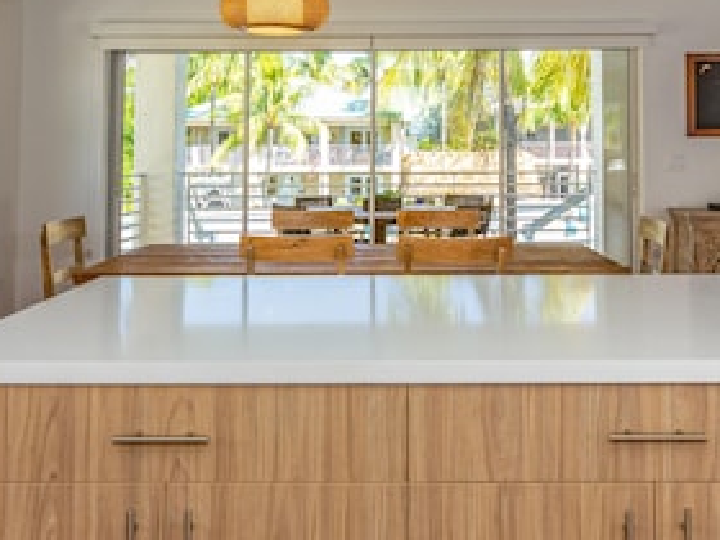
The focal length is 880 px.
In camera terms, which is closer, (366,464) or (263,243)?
(366,464)

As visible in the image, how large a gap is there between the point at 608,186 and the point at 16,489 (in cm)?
516

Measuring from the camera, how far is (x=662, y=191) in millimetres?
5282

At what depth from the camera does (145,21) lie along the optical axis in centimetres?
541

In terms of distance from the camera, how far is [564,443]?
1.29m

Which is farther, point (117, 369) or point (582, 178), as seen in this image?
point (582, 178)

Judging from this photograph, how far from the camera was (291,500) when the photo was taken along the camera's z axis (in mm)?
1316

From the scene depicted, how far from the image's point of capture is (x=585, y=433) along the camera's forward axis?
128 cm

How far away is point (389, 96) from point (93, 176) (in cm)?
193

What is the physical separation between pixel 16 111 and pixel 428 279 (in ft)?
13.3

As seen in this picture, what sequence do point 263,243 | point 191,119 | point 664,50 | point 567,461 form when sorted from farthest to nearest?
point 191,119, point 664,50, point 263,243, point 567,461

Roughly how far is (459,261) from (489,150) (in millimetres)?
2718

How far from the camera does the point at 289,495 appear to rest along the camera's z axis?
4.32 feet

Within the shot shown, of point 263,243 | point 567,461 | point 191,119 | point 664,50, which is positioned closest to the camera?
point 567,461

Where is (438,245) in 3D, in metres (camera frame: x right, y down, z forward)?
(0.31, -0.09, 3.39)

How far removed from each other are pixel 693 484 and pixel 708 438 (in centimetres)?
7

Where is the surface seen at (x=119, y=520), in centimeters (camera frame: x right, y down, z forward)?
(-35, 37, 132)

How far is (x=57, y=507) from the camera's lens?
1.33m

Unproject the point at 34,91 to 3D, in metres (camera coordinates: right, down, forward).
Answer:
(-1.97, -1.09, 5.52)

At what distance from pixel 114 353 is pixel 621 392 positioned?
76cm

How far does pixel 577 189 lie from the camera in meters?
6.13

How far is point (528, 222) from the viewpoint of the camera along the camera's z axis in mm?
6040

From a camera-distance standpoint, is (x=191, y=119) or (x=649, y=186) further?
(x=191, y=119)
